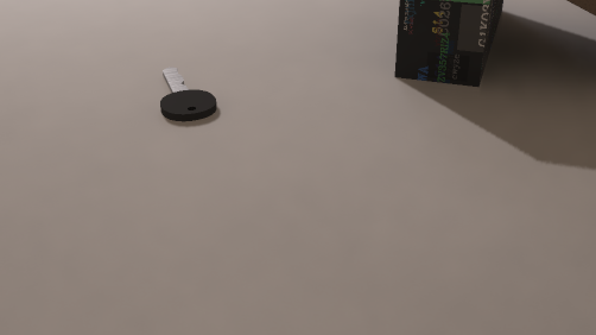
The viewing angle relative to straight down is 59°.
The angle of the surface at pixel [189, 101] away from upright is 89°.
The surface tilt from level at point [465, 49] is 90°.
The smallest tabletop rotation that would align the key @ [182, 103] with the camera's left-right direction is 79°.
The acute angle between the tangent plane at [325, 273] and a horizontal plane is 0°.
